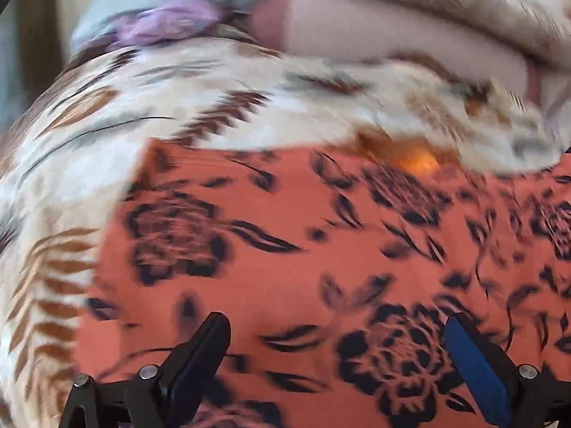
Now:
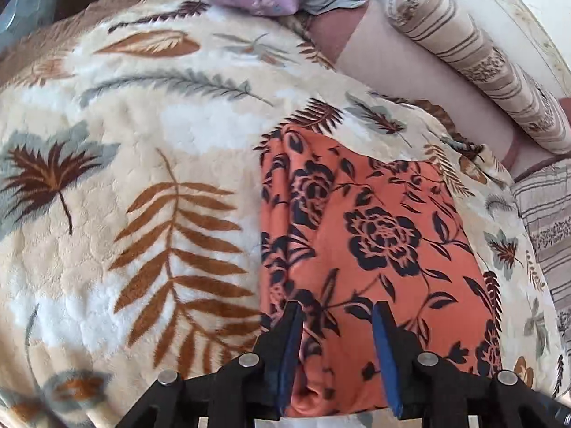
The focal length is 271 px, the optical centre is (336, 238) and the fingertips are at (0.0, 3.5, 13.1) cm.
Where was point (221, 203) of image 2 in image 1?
[83, 244]
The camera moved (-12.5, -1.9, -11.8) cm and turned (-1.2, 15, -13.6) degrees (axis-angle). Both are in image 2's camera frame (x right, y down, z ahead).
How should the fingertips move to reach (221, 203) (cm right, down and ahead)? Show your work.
In image 1: (83, 244)
Lens distortion: too large to triangulate
Estimated depth ~ 19.9 cm
Right of the camera ~ -9.1 cm
Down from the camera ~ -2.7 cm
From the fingertips = (right, down, depth) - fingertips = (-9.1, -2.7, 19.9) - (0.0, 3.5, 13.1) = (-9.1, -6.2, 6.8) cm
Between the fingers? no
